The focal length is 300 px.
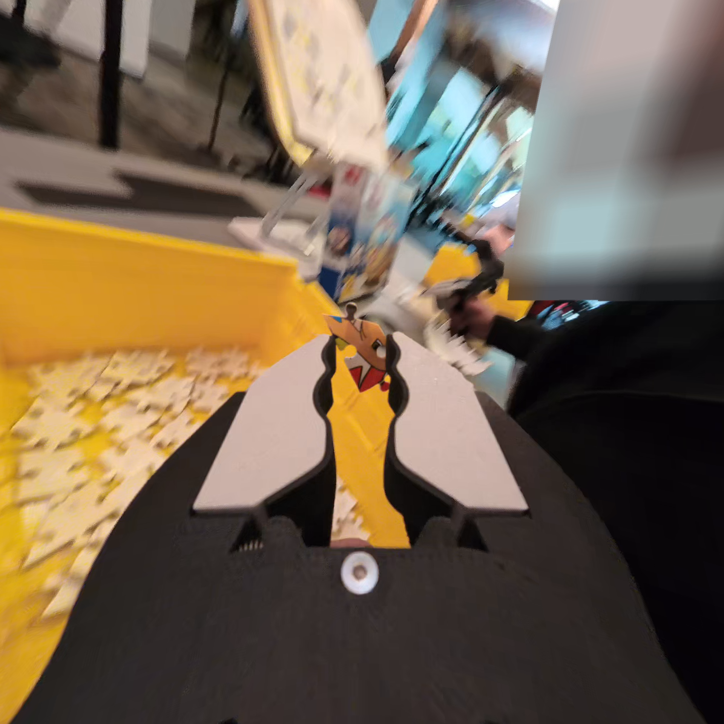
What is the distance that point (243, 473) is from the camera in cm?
6.9

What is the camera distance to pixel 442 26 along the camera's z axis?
411.5 cm

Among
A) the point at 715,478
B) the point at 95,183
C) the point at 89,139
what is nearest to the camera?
the point at 715,478

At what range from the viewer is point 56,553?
0.503 feet

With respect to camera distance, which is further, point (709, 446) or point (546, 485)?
point (709, 446)

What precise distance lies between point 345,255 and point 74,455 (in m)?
0.378

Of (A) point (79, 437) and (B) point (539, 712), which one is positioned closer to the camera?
(B) point (539, 712)

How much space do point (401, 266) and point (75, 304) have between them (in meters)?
0.772

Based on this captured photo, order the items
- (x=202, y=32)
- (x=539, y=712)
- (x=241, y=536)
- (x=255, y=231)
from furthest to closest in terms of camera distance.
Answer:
(x=202, y=32) → (x=255, y=231) → (x=241, y=536) → (x=539, y=712)

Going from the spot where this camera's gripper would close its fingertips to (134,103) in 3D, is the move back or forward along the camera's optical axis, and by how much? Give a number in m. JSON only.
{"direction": "forward", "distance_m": 2.795}

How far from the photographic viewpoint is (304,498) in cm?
6.9

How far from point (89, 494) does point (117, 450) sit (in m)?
0.032

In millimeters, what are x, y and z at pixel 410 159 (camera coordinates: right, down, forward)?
(571, -2372, 3554)

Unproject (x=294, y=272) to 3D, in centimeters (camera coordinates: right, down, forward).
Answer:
(-6.7, -8.8, 29.9)

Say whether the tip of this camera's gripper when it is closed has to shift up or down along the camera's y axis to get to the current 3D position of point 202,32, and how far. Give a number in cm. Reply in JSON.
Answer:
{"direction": "up", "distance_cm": 517.3}

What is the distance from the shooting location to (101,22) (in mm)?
3035

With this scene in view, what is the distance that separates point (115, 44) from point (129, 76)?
3.097 m

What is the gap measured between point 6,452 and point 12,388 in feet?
0.164

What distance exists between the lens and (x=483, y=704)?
37 mm

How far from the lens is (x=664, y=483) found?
0.685 ft

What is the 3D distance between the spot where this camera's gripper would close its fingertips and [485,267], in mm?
589

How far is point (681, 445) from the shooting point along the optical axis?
0.208m

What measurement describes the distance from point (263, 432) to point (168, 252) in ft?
0.675

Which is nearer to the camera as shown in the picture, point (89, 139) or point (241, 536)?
point (241, 536)

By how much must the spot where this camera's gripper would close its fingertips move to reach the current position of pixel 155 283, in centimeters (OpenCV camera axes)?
(-15.6, -4.9, 8.6)

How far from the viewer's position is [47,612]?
5.30 inches

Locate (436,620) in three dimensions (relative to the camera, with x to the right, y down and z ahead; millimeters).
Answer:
(11, 37, 44)
